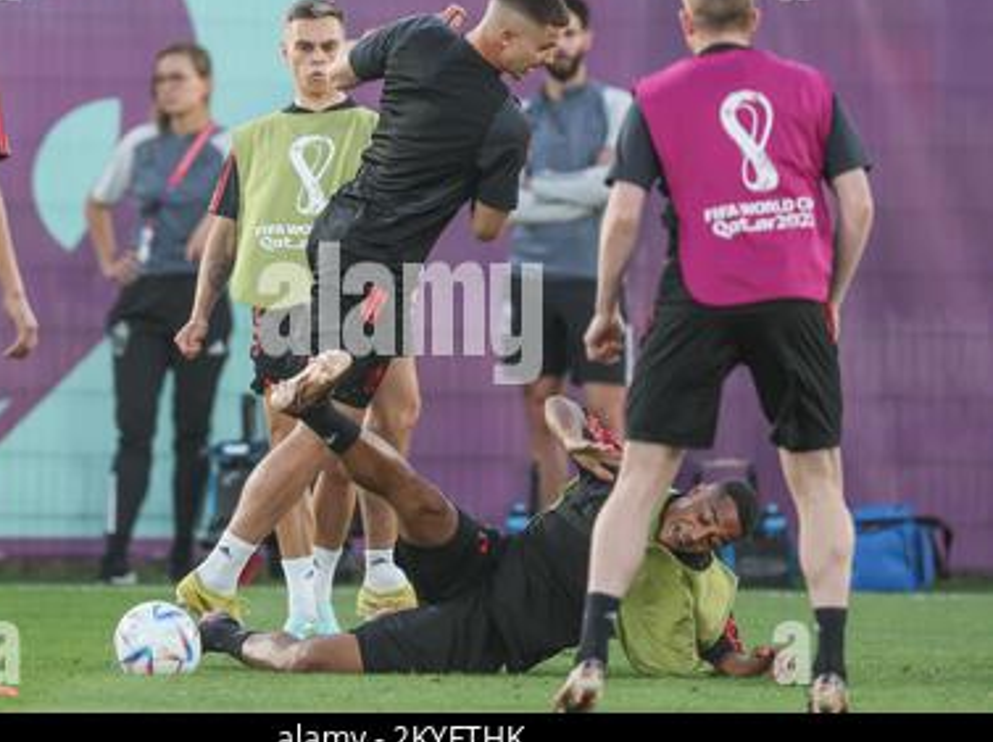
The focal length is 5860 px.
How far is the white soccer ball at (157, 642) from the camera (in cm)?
1842.2
